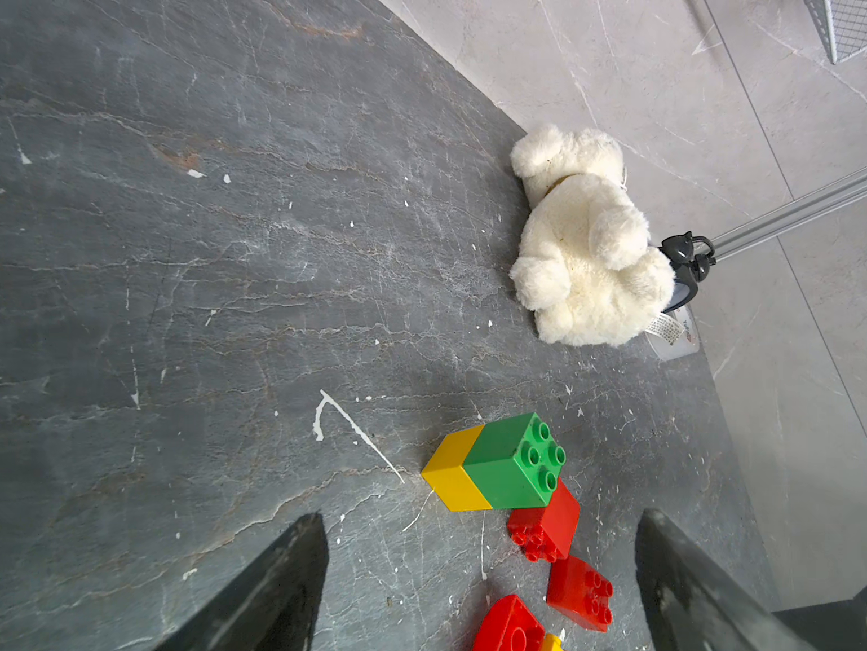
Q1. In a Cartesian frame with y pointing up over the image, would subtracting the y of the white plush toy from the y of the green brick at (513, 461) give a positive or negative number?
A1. negative

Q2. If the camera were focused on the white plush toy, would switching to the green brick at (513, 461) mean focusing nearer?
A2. yes

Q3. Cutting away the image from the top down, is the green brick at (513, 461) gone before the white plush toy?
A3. no

